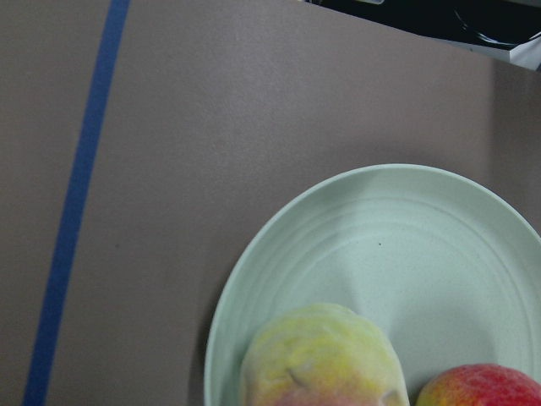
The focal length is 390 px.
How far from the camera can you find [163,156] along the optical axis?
224 millimetres

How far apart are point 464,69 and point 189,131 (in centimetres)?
20.2

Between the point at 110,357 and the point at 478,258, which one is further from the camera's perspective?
the point at 478,258

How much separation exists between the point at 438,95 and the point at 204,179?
0.174 metres

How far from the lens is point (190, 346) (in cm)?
21.5

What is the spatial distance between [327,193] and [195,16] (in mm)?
135

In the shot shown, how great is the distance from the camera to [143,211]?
8.56 inches

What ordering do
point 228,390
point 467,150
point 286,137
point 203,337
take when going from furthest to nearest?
1. point 467,150
2. point 286,137
3. point 203,337
4. point 228,390

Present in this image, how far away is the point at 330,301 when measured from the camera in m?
0.232

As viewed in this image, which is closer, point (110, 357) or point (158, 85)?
point (110, 357)

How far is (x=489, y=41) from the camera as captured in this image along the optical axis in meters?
0.381

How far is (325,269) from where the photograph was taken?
9.20 inches

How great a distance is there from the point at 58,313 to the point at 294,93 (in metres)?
0.184

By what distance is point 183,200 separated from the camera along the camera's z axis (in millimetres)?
223

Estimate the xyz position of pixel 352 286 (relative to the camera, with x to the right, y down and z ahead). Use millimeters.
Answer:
(50, 52, 237)

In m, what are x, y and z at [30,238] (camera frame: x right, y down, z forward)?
(-0.125, 0.019, 0.202)

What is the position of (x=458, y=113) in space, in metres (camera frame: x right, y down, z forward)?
(0.133, -0.062, 0.275)

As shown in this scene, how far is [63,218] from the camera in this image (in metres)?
0.208

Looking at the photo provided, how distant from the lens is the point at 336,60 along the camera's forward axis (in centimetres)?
25.8

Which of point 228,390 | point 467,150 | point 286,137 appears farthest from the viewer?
point 467,150

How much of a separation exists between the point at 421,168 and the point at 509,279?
3.83 inches

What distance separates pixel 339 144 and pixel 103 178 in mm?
143

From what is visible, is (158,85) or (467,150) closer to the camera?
(158,85)
